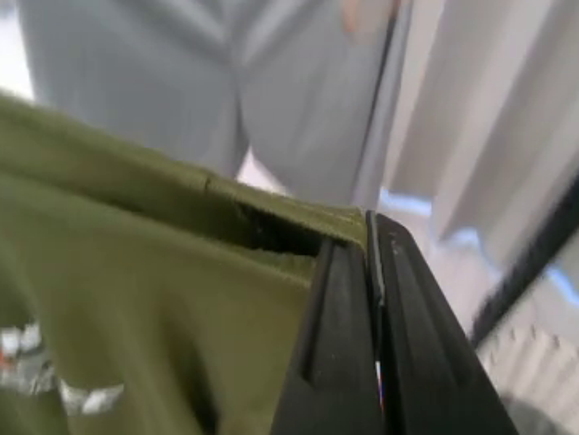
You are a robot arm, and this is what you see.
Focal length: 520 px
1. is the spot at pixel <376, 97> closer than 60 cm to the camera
no
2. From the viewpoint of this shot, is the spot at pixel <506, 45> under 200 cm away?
yes
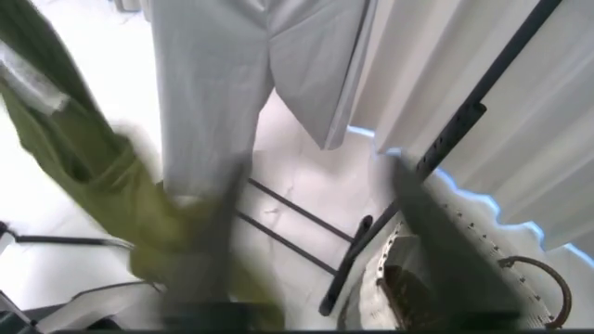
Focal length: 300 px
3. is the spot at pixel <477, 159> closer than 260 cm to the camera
yes
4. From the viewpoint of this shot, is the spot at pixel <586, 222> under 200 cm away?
yes
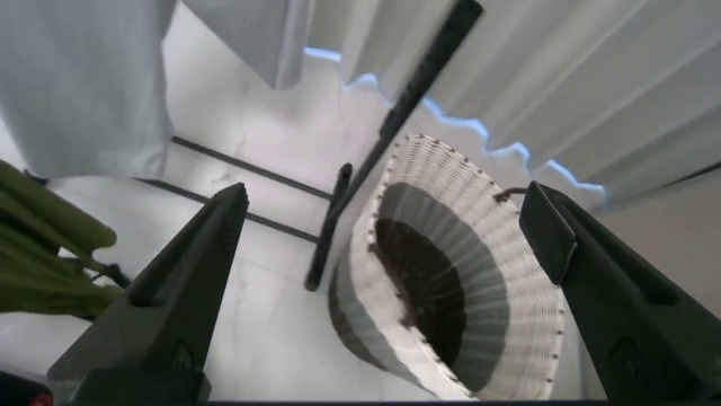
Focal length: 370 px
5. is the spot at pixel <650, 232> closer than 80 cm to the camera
no
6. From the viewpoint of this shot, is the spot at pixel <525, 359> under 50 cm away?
no
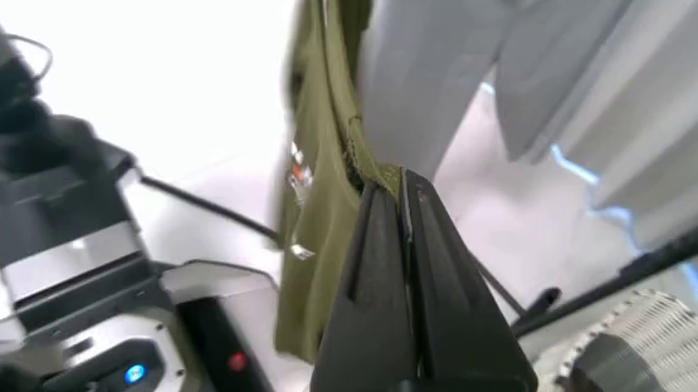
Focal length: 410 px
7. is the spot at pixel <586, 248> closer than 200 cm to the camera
yes
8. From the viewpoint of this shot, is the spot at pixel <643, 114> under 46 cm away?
no
